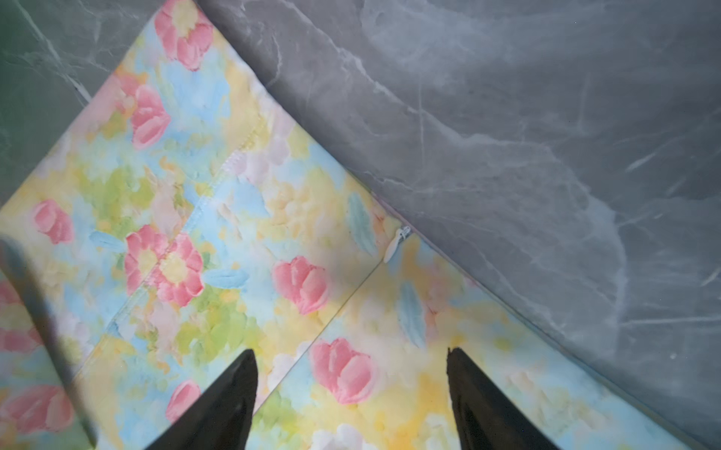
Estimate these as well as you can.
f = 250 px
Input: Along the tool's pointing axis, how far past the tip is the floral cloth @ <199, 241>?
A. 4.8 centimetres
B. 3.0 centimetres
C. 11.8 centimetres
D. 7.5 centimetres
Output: D
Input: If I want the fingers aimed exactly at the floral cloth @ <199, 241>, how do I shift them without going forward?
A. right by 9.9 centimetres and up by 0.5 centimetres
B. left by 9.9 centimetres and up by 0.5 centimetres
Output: B
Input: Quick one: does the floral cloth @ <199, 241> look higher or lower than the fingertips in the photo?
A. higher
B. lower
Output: A
